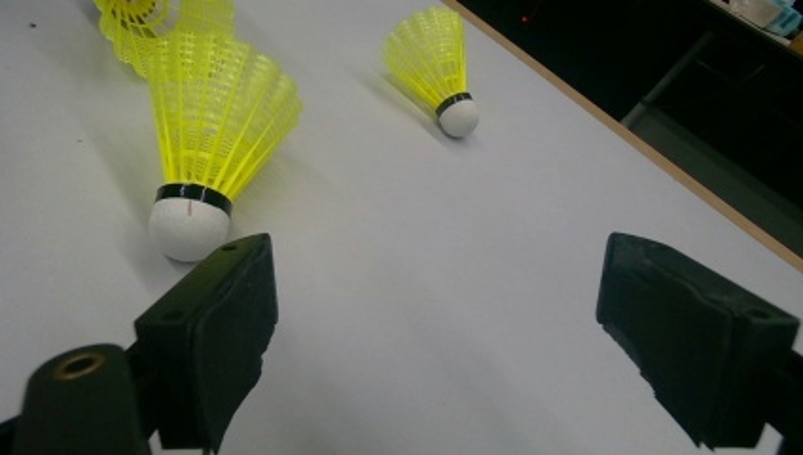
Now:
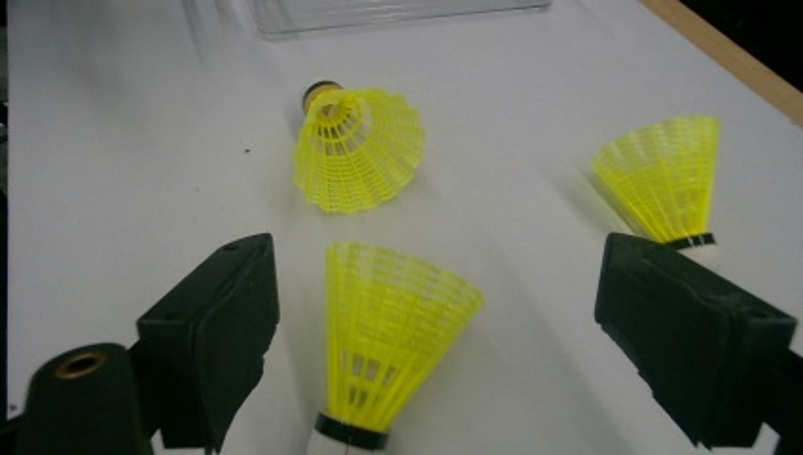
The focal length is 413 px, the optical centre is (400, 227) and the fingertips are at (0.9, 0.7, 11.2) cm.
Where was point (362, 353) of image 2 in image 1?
[194, 128]
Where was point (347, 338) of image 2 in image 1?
[177, 117]
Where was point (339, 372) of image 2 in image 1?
[173, 150]
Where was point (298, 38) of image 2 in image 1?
out of view
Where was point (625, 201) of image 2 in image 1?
[410, 81]
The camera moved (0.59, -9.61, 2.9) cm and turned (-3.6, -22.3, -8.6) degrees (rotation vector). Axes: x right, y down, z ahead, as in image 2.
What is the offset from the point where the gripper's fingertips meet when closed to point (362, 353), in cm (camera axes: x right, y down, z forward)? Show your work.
Same point in image 1: (194, 128)
Lens distortion: small
Without the rotation = (194, 128) rotated by (3.6, 22.3, 8.6) degrees = (384, 95)
Disparity in y = 95 - 353 = -258 px
Pixels from centre = 95 - 227 = -132 px
Depth = (focal length * move down - pixels from centre * move ahead) / disparity = (413 * (-9.61) - (-132) * 2.9) / (-258) = (-3968.93 - (-382.8)) / (-258) = -3586.13 / (-258) = 13.9 cm
Right of the camera = (x - centre x) * depth / focal length = (362 - 400) * 13.9 / 413 = -1.3 cm
Down from the camera = (y - centre y) * depth / focal length = (353 - 227) * 13.9 / 413 = 4.2 cm
Offset = (right, down, depth) - fingertips = (-1.3, 4.2, 13.9) - (0.9, 0.7, 11.2) = (-2.2, 3.5, 2.7) cm
Between the fingers? no
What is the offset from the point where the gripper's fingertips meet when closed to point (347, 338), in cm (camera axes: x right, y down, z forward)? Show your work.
Same point in image 1: (177, 117)
Lens distortion: small
Without the rotation = (177, 117) rotated by (3.6, 22.3, 8.6) degrees = (372, 84)
Disparity in y = 84 - 338 = -254 px
Pixels from centre = 84 - 227 = -143 px
Depth = (focal length * move down - pixels from centre * move ahead) / disparity = (413 * (-9.61) - (-143) * 2.9) / (-254) = (-3968.93 - (-414.7)) / (-254) = -3554.23 / (-254) = 14.0 cm
Right of the camera = (x - centre x) * depth / focal length = (347 - 400) * 14.0 / 413 = -1.8 cm
Down from the camera = (y - centre y) * depth / focal length = (338 - 227) * 14.0 / 413 = 3.8 cm
Offset = (right, down, depth) - fingertips = (-1.8, 3.8, 14.0) - (0.9, 0.7, 11.2) = (-2.7, 3.1, 2.8) cm
Between the fingers? no
